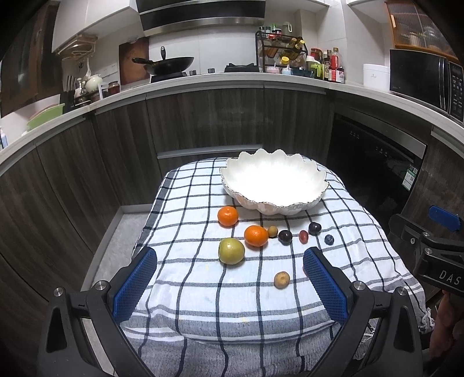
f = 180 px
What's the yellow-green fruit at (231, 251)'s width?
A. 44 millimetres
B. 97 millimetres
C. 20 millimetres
A
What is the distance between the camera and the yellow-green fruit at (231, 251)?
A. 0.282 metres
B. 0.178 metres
A
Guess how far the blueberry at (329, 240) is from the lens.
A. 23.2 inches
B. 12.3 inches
B
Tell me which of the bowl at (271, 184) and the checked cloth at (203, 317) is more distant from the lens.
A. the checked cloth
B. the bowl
B
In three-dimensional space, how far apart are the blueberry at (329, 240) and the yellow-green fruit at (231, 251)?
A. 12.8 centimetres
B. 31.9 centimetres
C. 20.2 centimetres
C
